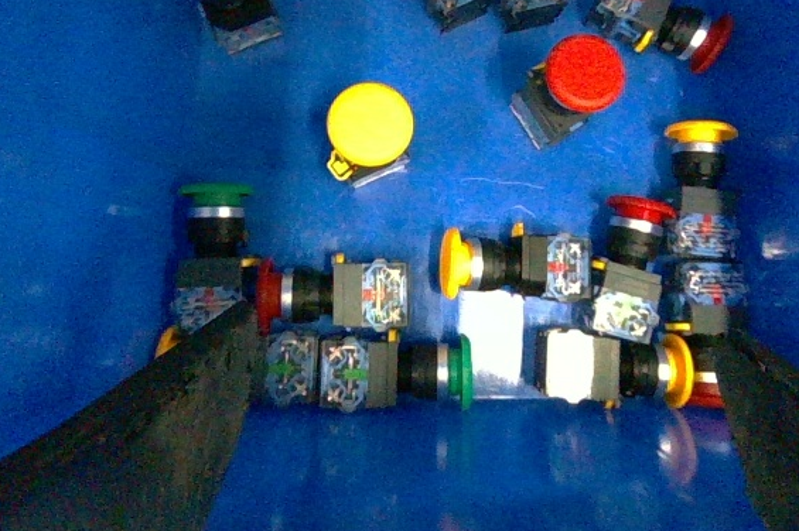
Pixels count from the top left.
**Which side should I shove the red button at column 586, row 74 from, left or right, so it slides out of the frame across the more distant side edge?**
right

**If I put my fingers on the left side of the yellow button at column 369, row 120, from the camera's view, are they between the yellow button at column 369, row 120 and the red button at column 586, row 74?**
no

